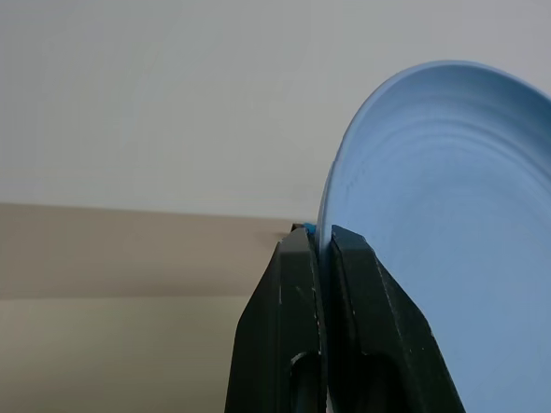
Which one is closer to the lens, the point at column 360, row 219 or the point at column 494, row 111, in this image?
point at column 360, row 219

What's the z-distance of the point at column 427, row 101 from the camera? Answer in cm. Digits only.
14.6

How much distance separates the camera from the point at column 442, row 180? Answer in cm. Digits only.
14.8

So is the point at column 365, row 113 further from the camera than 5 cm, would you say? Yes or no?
yes

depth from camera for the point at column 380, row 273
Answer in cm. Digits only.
7.3

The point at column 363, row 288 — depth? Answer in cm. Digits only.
6.9

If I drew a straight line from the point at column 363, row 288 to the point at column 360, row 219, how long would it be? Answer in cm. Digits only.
5.3

